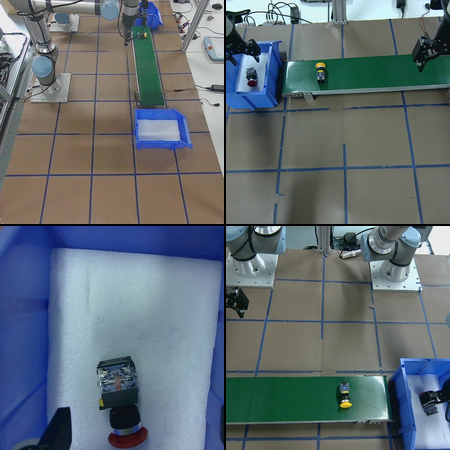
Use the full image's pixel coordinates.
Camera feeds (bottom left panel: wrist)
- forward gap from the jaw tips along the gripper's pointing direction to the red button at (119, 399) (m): 0.055
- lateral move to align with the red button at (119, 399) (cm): left by 1.8
